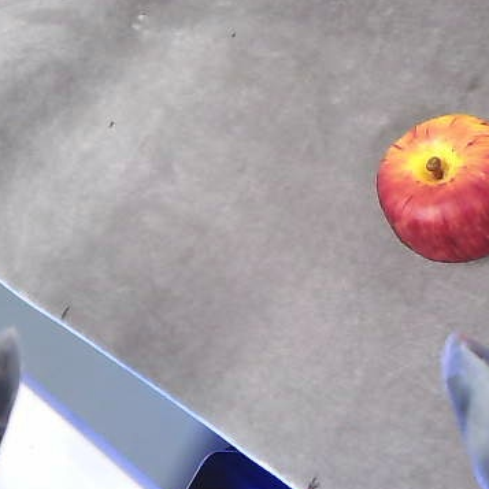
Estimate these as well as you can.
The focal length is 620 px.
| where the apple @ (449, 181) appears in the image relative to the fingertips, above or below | above |
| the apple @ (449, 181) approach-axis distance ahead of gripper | 6.6 in |
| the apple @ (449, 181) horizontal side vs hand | right |
